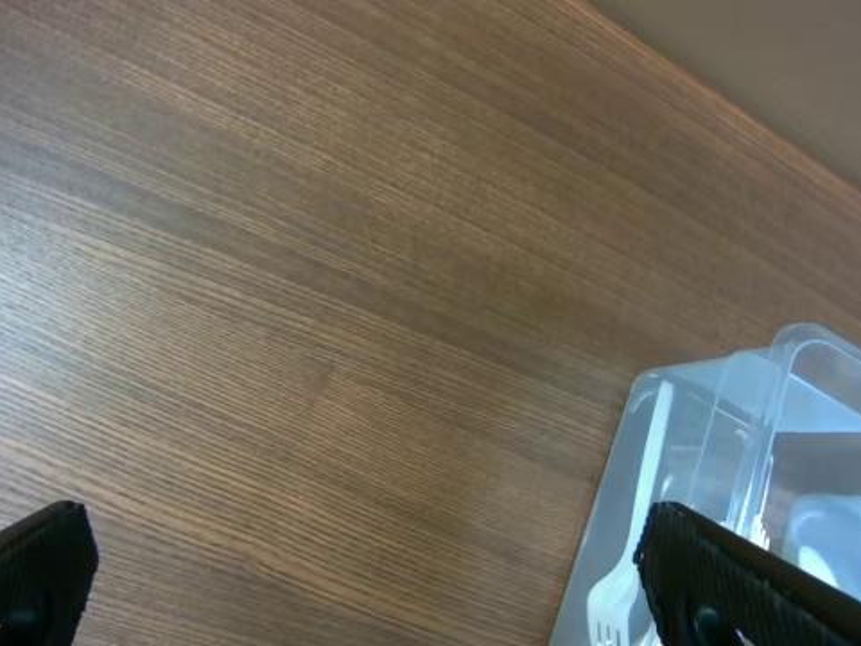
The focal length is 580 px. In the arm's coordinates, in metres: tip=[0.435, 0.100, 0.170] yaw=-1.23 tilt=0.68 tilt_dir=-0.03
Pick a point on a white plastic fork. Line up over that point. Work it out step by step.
White plastic fork: pixel (612, 594)
Going straight down, the gripper lands at: (257, 462)
Gap right in the picture ~ 0.191 m
Gap up in the picture ~ -0.071 m
Picture right, in the arm's axes = (cos(yaw), sin(yaw)) = (cos(-1.23), sin(-1.23)) = (0.334, -0.942)
Picture up, in the arm's axes = (-sin(yaw), cos(yaw)) = (0.942, 0.334)
Move = gap right * picture right + gap up * picture up = 0.191 * (0.334, -0.942) + (-0.071) * (0.942, 0.334) = (-0.003, -0.204) m
New position = tip + move = (0.435, 0.100) + (-0.003, -0.204) = (0.432, -0.104) m
Distance to move = sqrt((-0.003)**2 + (-0.204)**2) = 0.204 m
Lined up before moving (within 0.02 m)? 0.204 >= 0.02, so no
